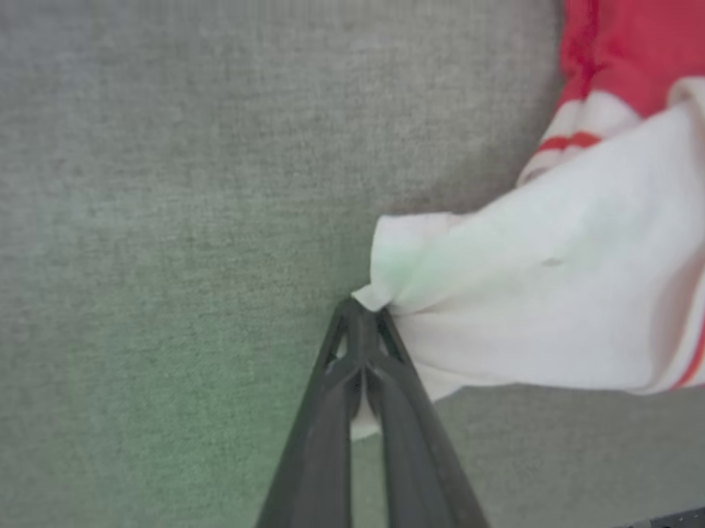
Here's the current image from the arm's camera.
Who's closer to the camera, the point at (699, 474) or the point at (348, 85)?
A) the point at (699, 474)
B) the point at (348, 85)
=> B
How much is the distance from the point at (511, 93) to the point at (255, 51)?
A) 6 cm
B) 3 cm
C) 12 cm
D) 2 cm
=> A
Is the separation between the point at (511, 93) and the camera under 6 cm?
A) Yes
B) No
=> B
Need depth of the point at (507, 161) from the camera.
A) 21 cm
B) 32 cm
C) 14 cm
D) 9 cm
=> D
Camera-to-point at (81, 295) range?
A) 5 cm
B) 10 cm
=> B
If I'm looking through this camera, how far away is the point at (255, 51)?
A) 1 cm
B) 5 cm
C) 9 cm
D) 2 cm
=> C
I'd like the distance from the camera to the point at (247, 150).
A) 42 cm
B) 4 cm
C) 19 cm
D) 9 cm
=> D
